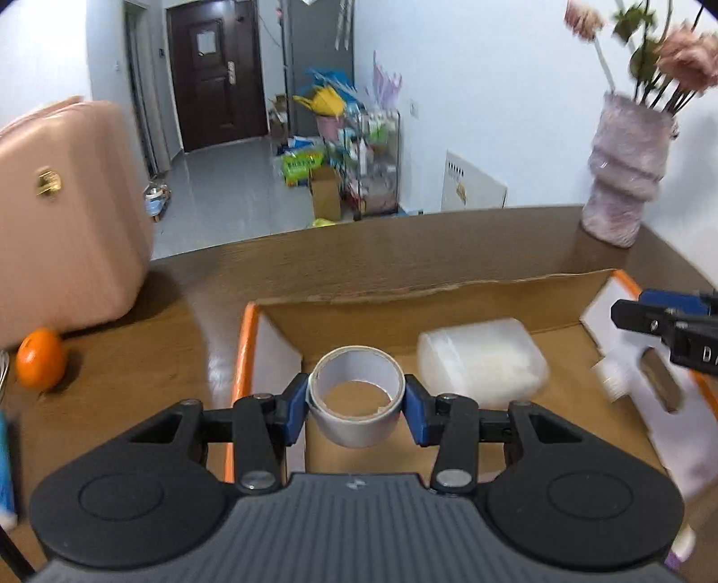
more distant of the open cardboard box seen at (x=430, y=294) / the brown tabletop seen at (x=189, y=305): the brown tabletop
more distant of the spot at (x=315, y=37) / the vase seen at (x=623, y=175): the spot at (x=315, y=37)
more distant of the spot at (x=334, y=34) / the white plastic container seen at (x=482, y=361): the spot at (x=334, y=34)
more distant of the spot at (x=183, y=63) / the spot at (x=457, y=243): the spot at (x=183, y=63)
